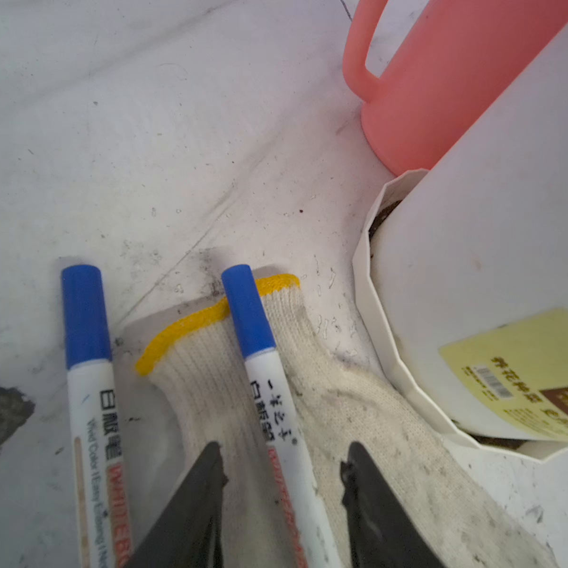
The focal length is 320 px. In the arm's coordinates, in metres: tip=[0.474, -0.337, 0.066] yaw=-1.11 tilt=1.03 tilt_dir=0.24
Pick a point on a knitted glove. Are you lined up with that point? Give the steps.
Knitted glove: pixel (207, 374)
Spot straight below the gripper: (268, 466)
Offset right in the image ≈ -0.022 m
Offset up in the image ≈ 0.029 m
Image right, in the arm's axes = (cos(yaw), sin(yaw)) = (cos(-1.11), sin(-1.11)) = (0.445, -0.896)
Image up, in the arm's axes = (-sin(yaw), cos(yaw)) = (0.896, 0.445)
Move = offset right * image right + offset up * image up = -0.022 * (0.445, -0.896) + 0.029 * (0.896, 0.445) = (0.016, 0.033) m
Goal = tip + move = (0.474, -0.337) + (0.016, 0.033) = (0.490, -0.304) m
Distance to move = sqrt(0.016^2 + 0.033^2) = 0.037 m
Lined up (within 0.02 m)? 0.037 >= 0.02, so no
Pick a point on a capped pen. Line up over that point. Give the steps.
Capped pen: pixel (275, 393)
Spot straight below the gripper: (268, 466)
Offset right in the image ≈ 0.002 m
Offset up in the image ≈ 0.021 m
Image right, in the arm's axes = (cos(yaw), sin(yaw)) = (cos(-1.11), sin(-1.11)) = (0.445, -0.896)
Image up, in the arm's axes = (-sin(yaw), cos(yaw)) = (0.896, 0.445)
Move = offset right * image right + offset up * image up = 0.002 * (0.445, -0.896) + 0.021 * (0.896, 0.445) = (0.020, 0.008) m
Goal = tip + move = (0.474, -0.337) + (0.020, 0.008) = (0.494, -0.329) m
Distance to move = sqrt(0.020^2 + 0.008^2) = 0.022 m
Lined up before moving (within 0.02 m)? 0.022 >= 0.02, so no
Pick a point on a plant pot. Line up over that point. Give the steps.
Plant pot: pixel (530, 246)
Spot straight below the gripper: (268, 466)
Offset right in the image ≈ 0.056 m
Offset up in the image ≈ 0.049 m
Image right, in the arm's axes = (cos(yaw), sin(yaw)) = (cos(-1.11), sin(-1.11)) = (0.445, -0.896)
Image up, in the arm's axes = (-sin(yaw), cos(yaw)) = (0.896, 0.445)
Move = offset right * image right + offset up * image up = 0.056 * (0.445, -0.896) + 0.049 * (0.896, 0.445) = (0.069, -0.028) m
Goal = tip + move = (0.474, -0.337) + (0.069, -0.028) = (0.543, -0.365) m
Distance to move = sqrt(0.069^2 + (-0.028)^2) = 0.074 m
Lined up before moving (within 0.02 m)? 0.074 >= 0.02, so no
